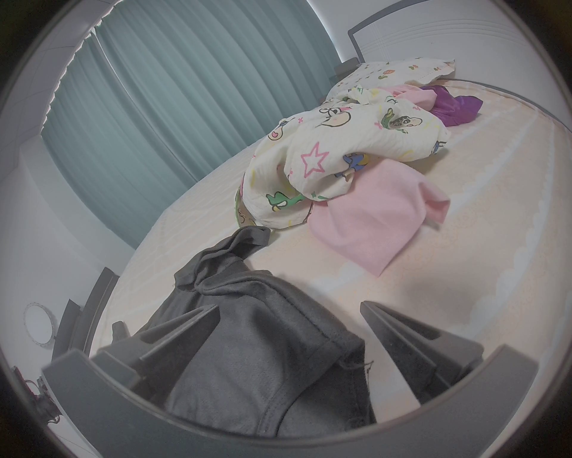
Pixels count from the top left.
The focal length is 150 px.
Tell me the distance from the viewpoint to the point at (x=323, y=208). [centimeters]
14.3 cm
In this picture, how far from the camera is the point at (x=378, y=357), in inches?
2.5 in
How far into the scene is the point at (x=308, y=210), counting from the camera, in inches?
6.1 in
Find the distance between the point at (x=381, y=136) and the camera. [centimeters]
9.0 cm
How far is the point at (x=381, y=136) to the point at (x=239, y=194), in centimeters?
14.5 cm
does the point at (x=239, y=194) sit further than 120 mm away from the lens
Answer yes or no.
yes
